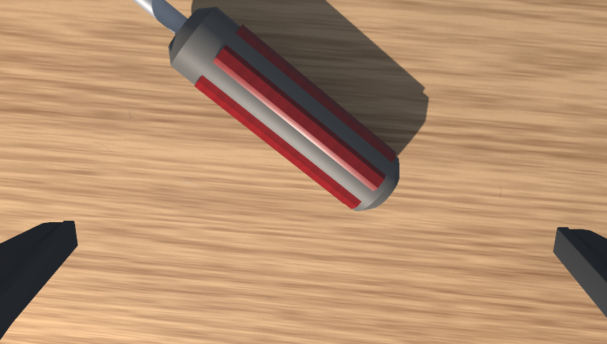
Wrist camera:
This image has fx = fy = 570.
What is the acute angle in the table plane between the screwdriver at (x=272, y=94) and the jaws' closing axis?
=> 39°
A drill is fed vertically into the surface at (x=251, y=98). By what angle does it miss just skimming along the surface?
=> 88°
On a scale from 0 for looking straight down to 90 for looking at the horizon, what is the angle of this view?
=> 25°
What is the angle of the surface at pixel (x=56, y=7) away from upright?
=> 90°
